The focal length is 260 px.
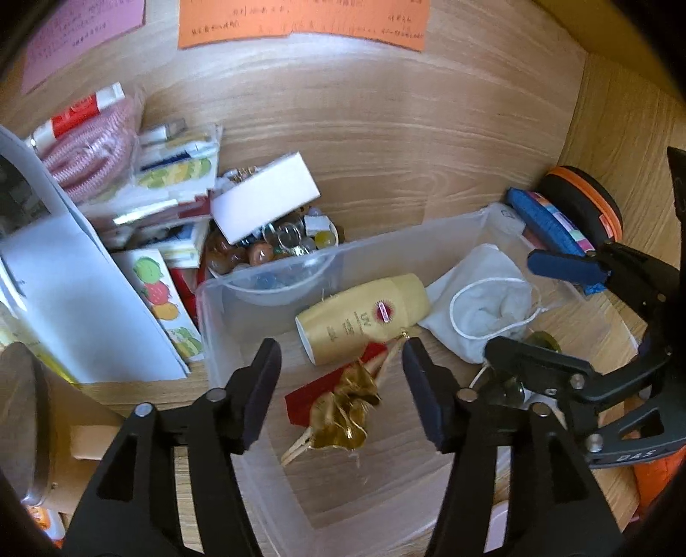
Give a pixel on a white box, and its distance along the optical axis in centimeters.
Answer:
(266, 202), 16.4 centimeters

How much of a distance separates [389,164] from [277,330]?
0.195 metres

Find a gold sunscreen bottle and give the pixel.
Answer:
(365,319)

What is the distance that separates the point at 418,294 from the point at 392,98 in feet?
0.591

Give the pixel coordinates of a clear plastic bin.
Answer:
(223, 326)

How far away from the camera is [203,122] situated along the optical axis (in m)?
0.165

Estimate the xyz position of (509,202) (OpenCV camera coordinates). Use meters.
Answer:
(0.251, -0.113, 0.328)

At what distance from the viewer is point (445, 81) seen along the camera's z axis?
7.69 inches

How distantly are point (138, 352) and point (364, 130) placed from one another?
0.264m

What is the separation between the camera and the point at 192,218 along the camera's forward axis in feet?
0.408

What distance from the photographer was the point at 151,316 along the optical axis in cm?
12.8

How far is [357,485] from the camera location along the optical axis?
13.0 centimetres

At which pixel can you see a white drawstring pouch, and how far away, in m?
(485, 309), 0.182 m

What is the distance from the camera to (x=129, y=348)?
0.135 metres

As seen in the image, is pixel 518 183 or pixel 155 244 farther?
pixel 518 183

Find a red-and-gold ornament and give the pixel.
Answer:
[343, 403]

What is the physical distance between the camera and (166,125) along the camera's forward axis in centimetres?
12.3

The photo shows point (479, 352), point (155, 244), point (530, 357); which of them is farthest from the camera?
point (479, 352)

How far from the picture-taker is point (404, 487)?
0.421ft

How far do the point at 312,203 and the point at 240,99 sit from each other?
126 millimetres

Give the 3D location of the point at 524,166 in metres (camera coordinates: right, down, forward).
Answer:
(0.276, -0.168, 0.305)

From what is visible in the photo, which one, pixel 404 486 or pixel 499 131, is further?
pixel 499 131
